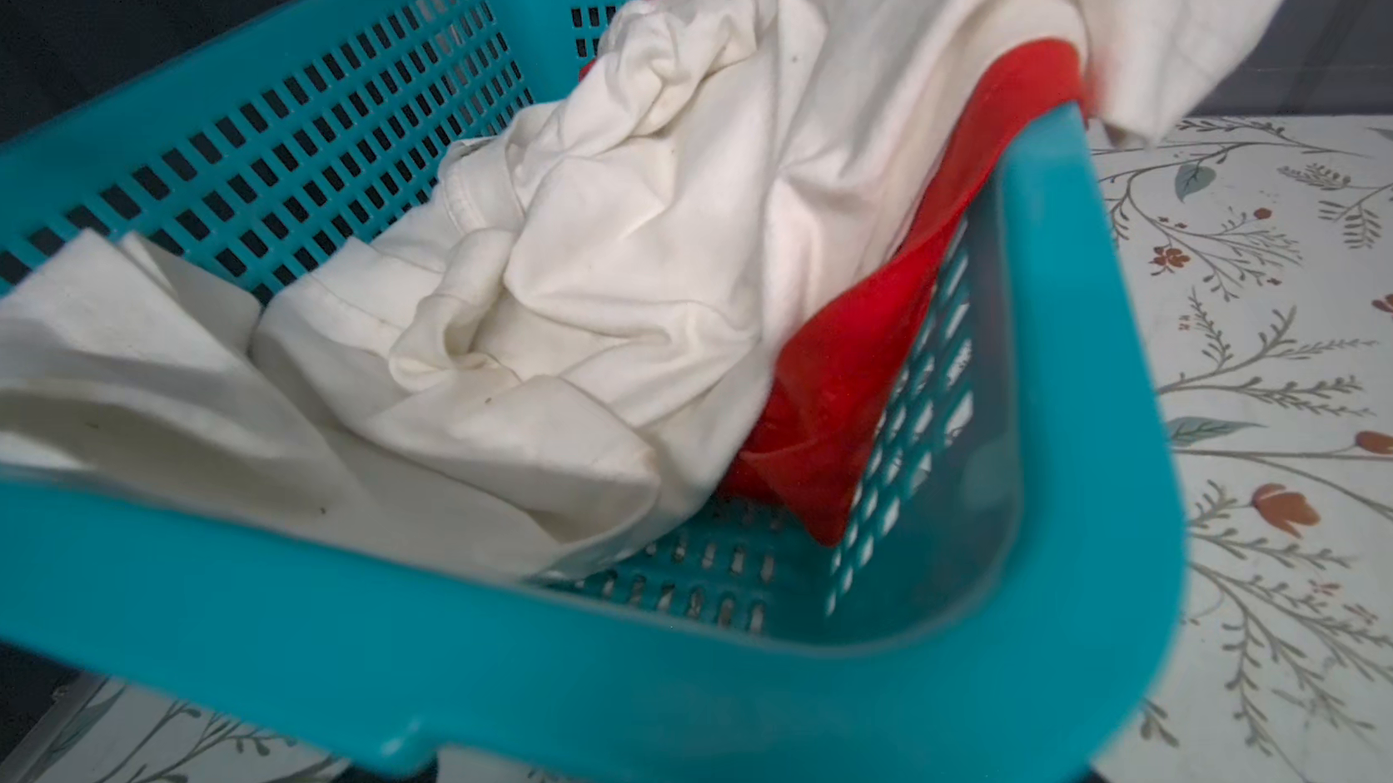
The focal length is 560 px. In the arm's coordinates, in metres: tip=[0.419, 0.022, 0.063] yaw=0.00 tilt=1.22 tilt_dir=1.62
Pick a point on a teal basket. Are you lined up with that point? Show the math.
Teal basket: at (518, 686)
Going straight down, the gripper lands at: (707, 749)
Offset right in the image ~ -0.010 m
Offset up in the image ~ -0.009 m (as if seen from straight overhead; perspective puts the point's pixel above the landing spot)
Image right, in the arm's axes = (cos(yaw), sin(yaw)) = (cos(0.00), sin(0.00)) = (1.000, 0.000)
Image up, in the arm's axes = (-sin(yaw), cos(yaw)) = (0.000, 1.000)
Move = offset right * image right + offset up * image up = -0.010 * (1.000, 0.000) + (-0.009) * (0.000, 1.000) = (-0.010, -0.009) m
Target = tip + move = (0.419, 0.022) + (-0.010, -0.009) = (0.409, 0.013) m
Distance to move = sqrt((-0.010)**2 + (-0.009)**2) = 0.013 m
Lined up (within 0.02 m)? 0.013 < 0.02, so yes
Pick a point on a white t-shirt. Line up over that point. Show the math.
White t-shirt: at (604, 272)
Going straight down, the gripper lands at: (707, 749)
Offset right in the image ~ -0.031 m
Offset up in the image ~ 0.125 m
Image right, in the arm's axes = (cos(yaw), sin(yaw)) = (cos(0.00), sin(0.00)) = (1.000, 0.000)
Image up, in the arm's axes = (-sin(yaw), cos(yaw)) = (0.000, 1.000)
Move = offset right * image right + offset up * image up = -0.031 * (1.000, 0.000) + 0.125 * (0.000, 1.000) = (-0.031, 0.125) m
Target = tip + move = (0.419, 0.022) + (-0.031, 0.125) = (0.388, 0.147) m
Distance to move = sqrt((-0.031)**2 + 0.125**2) = 0.129 m
Lined up already (within 0.02 m)? 0.129 >= 0.02, so no
